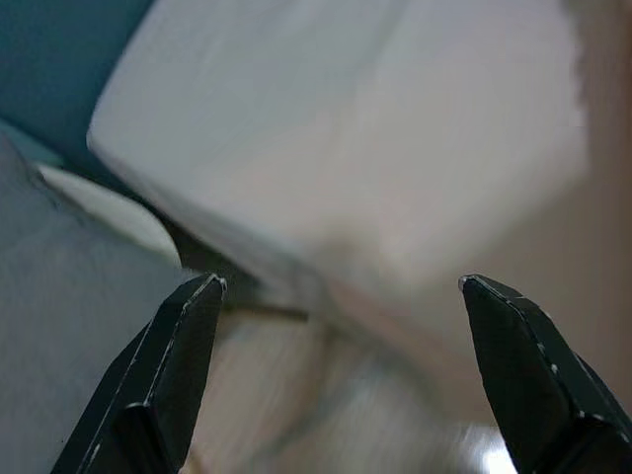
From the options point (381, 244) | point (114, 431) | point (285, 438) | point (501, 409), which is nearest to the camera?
point (114, 431)

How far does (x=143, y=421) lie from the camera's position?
0.068m

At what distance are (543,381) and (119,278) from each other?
344 mm

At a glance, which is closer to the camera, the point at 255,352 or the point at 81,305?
the point at 81,305

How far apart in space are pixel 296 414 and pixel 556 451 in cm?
83.7

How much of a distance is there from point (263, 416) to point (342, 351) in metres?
0.216

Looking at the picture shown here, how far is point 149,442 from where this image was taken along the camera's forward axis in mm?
72

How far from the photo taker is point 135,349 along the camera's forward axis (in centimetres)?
7.7

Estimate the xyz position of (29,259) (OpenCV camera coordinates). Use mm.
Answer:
(-270, 22, 372)

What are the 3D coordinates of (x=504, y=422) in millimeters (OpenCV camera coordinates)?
(40, 40, 86)

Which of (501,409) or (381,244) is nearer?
(501,409)

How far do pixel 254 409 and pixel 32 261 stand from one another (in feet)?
2.005

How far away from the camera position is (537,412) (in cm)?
7.5

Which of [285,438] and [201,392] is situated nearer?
[201,392]

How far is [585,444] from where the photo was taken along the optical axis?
0.066m

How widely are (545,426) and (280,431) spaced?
85.0 centimetres

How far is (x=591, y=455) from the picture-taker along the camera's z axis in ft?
0.221

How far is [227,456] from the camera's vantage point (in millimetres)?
835

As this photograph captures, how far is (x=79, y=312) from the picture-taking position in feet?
1.086

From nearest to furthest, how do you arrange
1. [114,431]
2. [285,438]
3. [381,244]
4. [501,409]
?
[114,431], [501,409], [381,244], [285,438]

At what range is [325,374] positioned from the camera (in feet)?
2.768

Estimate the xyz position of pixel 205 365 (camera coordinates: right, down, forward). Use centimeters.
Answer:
(-2.8, 3.2, 9.9)
